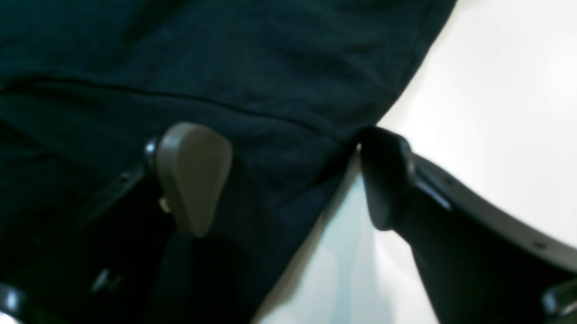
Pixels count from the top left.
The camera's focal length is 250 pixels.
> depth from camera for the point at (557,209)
119 millimeters
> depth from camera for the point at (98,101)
109 millimeters
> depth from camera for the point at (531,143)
124 millimeters
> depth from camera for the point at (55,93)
109 millimeters
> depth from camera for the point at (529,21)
131 millimeters
